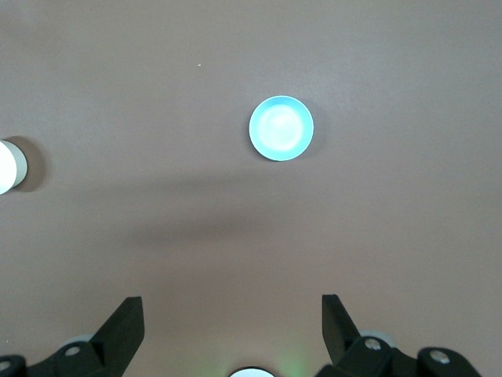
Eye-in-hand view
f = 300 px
Does the blue bowl near [281, 128] surpass 16cm in width? (yes/no)
No

What is the direct line distance between the white bowl near [9, 166] and the blue bowl near [281, 128]?
53.3cm

Report the depth value at the blue bowl near [281, 128].
60.5cm

